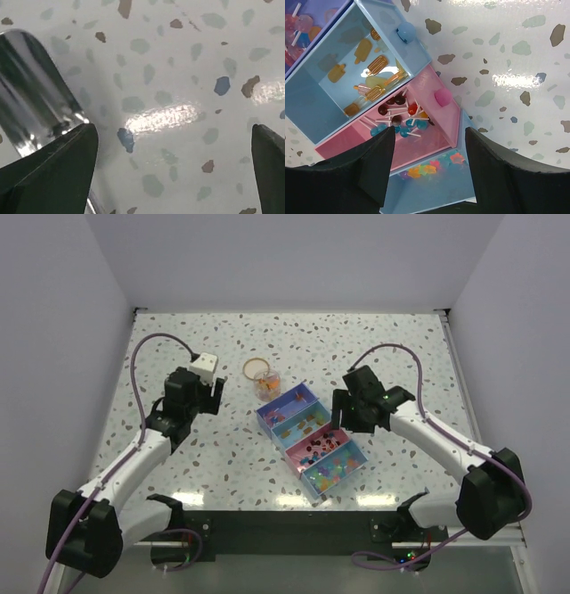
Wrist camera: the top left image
Operator: Depth of the metal scoop at (27, 93) from the viewer? Reply in plain English.
Robot: The distance from the camera to the metal scoop at (27, 93) is 248 millimeters.
Operator: Relative to the gripper, how far over to the left or right is the metal scoop at (27, 93)? Reply in plain English.
Robot: To be in line with the metal scoop at (27, 93), the fingertips should slide 110 millimeters left.
